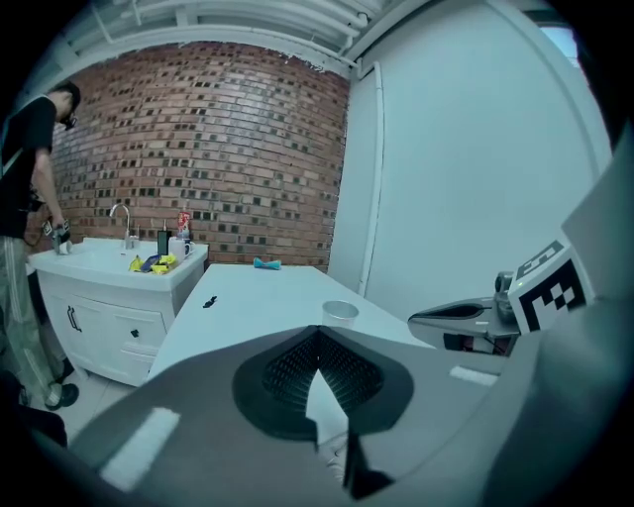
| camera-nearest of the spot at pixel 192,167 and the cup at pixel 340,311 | The cup at pixel 340,311. |
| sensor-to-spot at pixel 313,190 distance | 99 cm. |
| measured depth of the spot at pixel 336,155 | 100 cm. |
